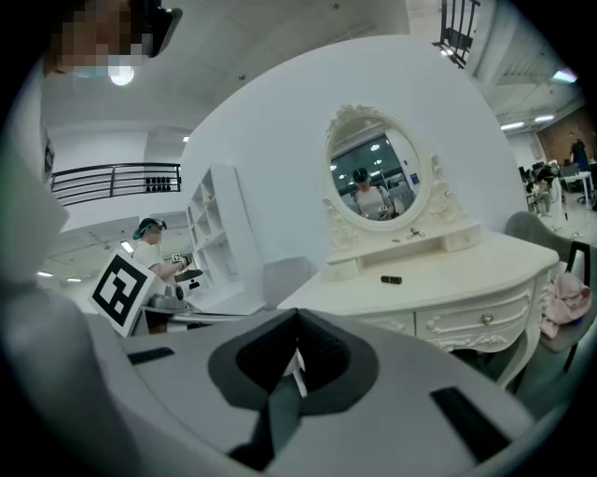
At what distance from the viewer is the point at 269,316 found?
9.8 cm

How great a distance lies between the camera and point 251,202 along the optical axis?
1196 millimetres

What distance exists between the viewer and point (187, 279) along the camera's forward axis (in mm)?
1684

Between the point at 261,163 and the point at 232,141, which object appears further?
the point at 232,141

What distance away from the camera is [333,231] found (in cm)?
78.2

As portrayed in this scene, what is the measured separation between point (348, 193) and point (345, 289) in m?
0.511

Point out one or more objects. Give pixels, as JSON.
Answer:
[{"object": "oval mirror", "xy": [375, 177]}]

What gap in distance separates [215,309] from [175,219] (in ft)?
9.803

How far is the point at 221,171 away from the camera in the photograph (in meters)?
1.135

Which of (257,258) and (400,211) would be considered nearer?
(400,211)

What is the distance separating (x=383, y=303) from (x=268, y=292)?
961 mm

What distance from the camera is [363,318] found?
359mm

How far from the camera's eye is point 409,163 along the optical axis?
1.778ft

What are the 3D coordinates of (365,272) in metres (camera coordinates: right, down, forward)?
(0.293, 0.152, 0.596)

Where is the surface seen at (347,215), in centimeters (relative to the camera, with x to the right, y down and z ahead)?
(24.7, -12.3, 71.5)

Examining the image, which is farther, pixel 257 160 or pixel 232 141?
pixel 232 141

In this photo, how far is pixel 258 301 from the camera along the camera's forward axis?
1.104m

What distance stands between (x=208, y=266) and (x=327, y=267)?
144.2 centimetres
